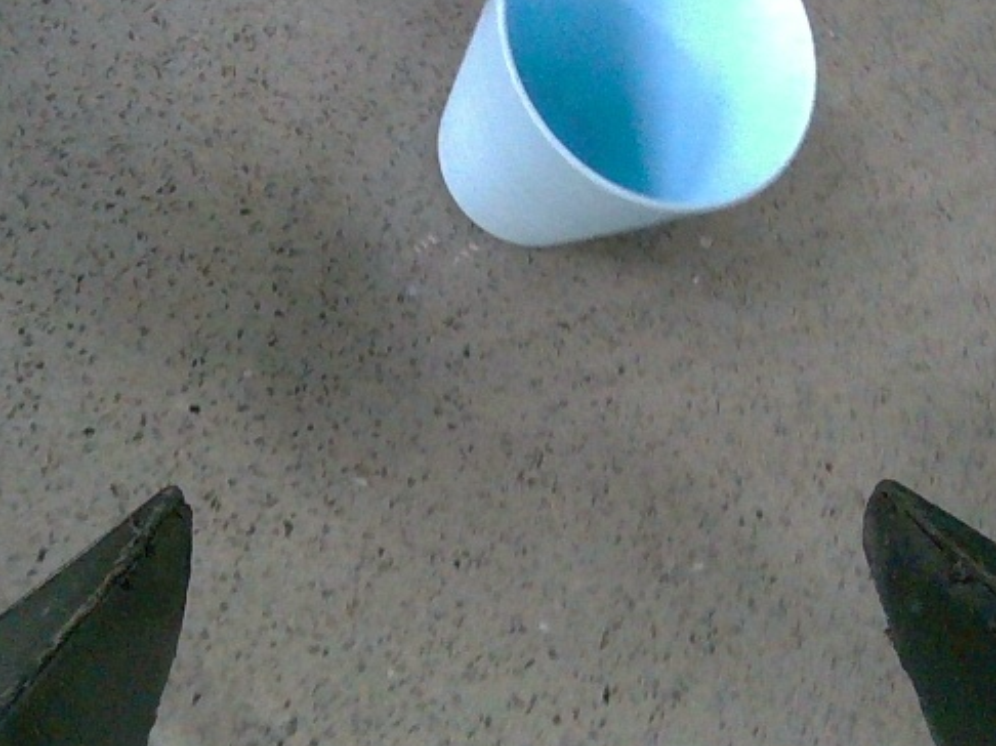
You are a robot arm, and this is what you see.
The cup located at <687, 128> — how far ahead of the fingertips along the approach axis in centimeters?

13 centimeters.

how much do we translate the arm in the plane normal to the approach direction to target the cup located at <687, 128>
Measure in centimeters.

Right 5 centimeters, up 1 centimeter.

